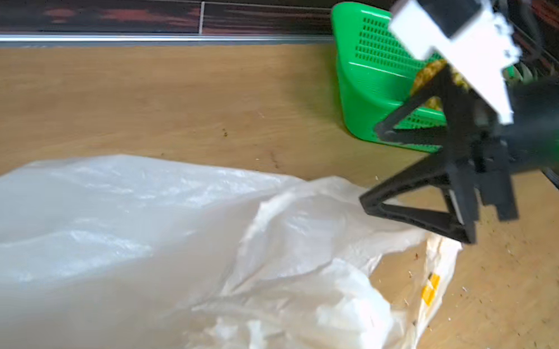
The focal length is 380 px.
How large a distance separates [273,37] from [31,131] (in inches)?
16.22

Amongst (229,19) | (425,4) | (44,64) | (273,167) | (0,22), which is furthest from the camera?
(229,19)

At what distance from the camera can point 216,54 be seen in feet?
2.013

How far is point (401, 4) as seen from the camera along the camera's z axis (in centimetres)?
19.2

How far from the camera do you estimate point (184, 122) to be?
50.9cm

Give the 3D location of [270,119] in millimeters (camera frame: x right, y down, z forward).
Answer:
(-6, -73, 546)

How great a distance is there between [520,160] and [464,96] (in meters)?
0.052

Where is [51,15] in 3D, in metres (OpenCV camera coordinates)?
(-0.285, -0.193, 0.573)

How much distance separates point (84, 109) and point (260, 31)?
1.101 feet

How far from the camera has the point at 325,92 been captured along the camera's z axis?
61.8cm

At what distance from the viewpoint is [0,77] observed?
0.496 m

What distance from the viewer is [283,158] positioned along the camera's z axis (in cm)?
50.2

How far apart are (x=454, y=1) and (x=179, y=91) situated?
0.426m

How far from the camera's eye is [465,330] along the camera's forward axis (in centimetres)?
39.0

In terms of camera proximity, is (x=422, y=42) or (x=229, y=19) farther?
(x=229, y=19)

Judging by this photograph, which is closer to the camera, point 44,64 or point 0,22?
point 44,64

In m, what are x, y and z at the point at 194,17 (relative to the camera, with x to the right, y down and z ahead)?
(-0.124, -0.233, 0.644)

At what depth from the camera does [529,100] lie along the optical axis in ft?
0.650

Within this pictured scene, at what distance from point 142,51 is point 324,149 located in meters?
0.284

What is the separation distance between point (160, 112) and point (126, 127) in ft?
0.143

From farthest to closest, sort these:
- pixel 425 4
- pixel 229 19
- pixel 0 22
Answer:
pixel 229 19, pixel 0 22, pixel 425 4

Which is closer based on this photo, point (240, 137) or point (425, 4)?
point (425, 4)

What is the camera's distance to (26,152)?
438 millimetres
